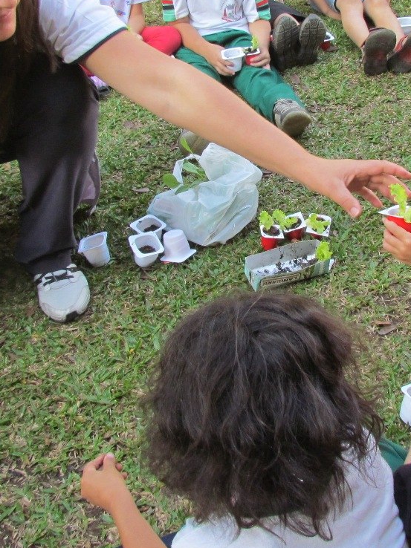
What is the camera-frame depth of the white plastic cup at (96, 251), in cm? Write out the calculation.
Opposite edges: (95, 233), (95, 267)
Actual span across the view: about 15.1 cm
Apparent span = 267 - 233 = 34 px
Focal length: about 670 px
Depth = focal length * actual span / apparent span = 670 * 15.1 / 34 = 297.6 cm
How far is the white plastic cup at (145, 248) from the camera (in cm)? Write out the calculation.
Opposite edges: (139, 232), (151, 266)
Actual span across the view: about 15.7 cm
Apparent span = sqrt((151 - 139)^2 + (266 - 232)^2) = 36 px
Depth = focal length * actual span / apparent span = 670 * 15.7 / 36 = 292.2 cm
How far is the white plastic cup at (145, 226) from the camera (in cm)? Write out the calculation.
Opposite edges: (130, 222), (163, 233)
Actual span across the view: about 16.1 cm
Apparent span = sqrt((163 - 130)^2 + (233 - 222)^2) = 35 px
Depth = focal length * actual span / apparent span = 670 * 16.1 / 35 = 308.2 cm
